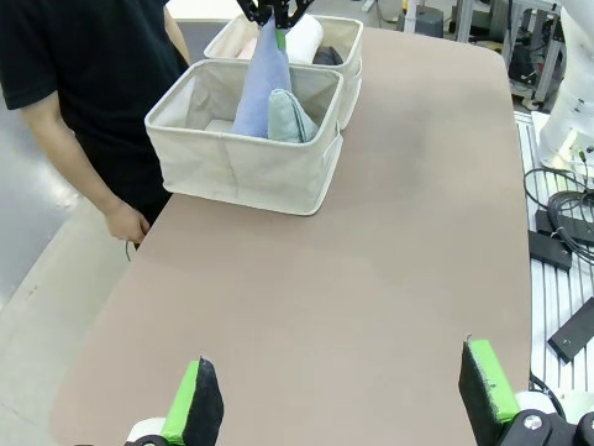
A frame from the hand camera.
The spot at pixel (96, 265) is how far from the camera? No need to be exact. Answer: I'd estimate 1.74 m.
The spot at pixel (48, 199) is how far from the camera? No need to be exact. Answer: I'd estimate 2.01 m.
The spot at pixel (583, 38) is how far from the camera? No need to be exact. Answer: I'd estimate 0.79 m.
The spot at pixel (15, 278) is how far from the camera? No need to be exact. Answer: I'd estimate 1.70 m.
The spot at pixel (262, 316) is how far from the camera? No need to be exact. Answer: I'd estimate 0.59 m.
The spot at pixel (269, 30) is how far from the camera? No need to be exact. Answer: I'd estimate 0.65 m.
